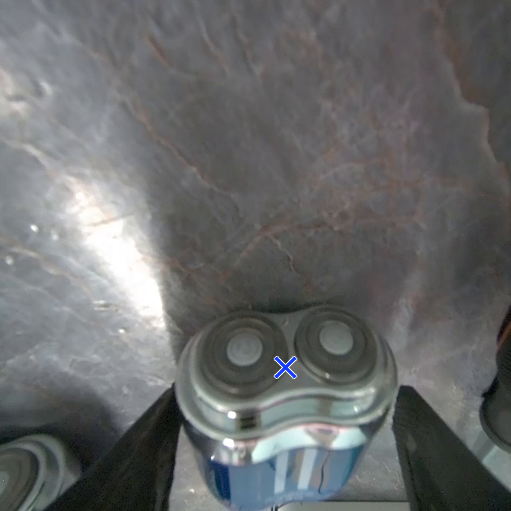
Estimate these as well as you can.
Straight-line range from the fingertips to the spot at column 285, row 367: 3.3 cm.
